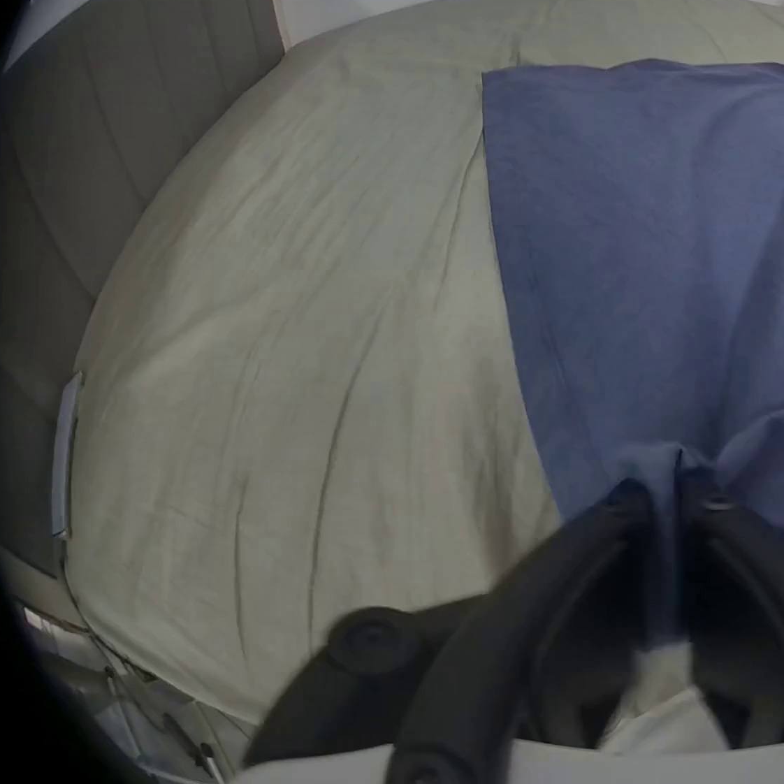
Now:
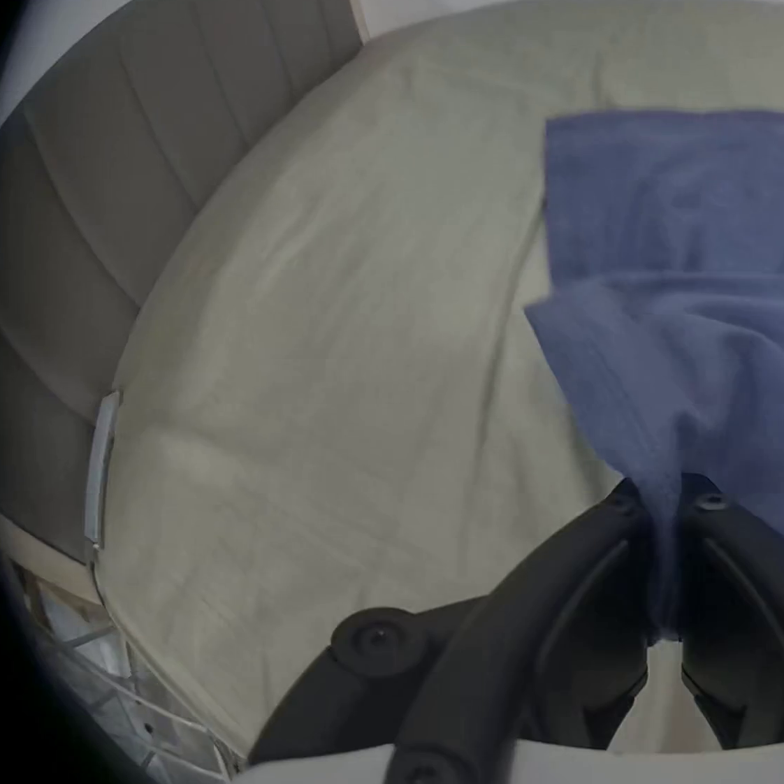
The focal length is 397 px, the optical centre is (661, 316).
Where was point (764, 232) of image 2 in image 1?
[657, 135]
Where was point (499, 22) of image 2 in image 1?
[418, 19]
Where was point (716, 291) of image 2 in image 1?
[623, 165]
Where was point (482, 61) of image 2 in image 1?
[411, 48]
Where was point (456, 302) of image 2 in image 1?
[420, 197]
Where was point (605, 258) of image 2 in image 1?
[537, 158]
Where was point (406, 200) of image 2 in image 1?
[364, 145]
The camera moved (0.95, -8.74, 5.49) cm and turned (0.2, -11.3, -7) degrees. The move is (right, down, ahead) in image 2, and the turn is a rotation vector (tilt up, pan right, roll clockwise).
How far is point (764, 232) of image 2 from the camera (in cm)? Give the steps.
In image 1: (657, 135)
Lens distortion: too large to triangulate
Depth ≈ 23.6 cm
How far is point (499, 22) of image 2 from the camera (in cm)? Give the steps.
In image 1: (418, 19)
Lens distortion: too large to triangulate
Depth ≈ 54.7 cm
